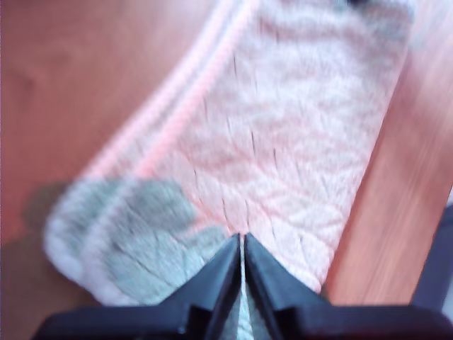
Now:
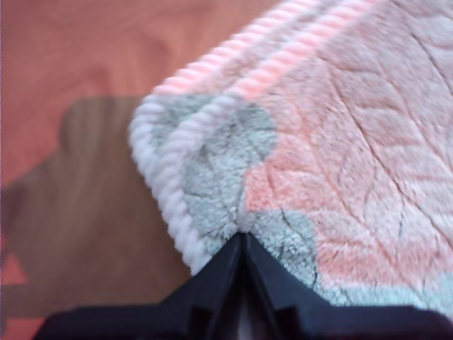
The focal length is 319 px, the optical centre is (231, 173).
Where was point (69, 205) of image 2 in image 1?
out of view
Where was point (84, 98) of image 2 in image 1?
out of view
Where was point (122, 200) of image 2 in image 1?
out of view
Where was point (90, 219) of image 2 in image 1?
out of view
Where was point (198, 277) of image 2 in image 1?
on the gripper
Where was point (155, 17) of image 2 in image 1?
[14, 64]
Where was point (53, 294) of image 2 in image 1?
out of view
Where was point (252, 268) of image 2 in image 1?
on the gripper
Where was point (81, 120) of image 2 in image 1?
out of view
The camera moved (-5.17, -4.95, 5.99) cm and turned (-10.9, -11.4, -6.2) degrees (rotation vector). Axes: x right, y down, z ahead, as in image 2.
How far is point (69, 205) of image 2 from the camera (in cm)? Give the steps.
Same point in image 1: out of view, so can't triangulate
Estimated depth ≈ 13.9 cm
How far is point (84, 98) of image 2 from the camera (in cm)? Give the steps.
Same point in image 1: out of view, so can't triangulate
Estimated depth ≈ 14.5 cm
